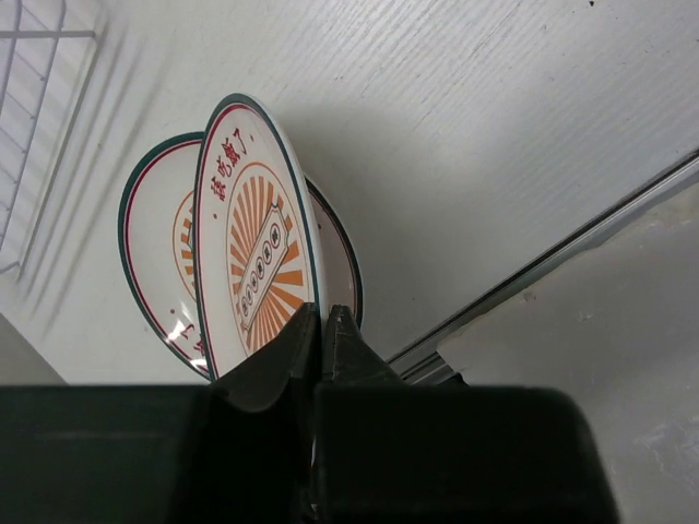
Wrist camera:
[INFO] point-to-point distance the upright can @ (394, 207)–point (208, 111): not found
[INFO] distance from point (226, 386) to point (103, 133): 10.9 in
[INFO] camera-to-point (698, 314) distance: 7.5 in
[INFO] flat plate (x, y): (153, 235)
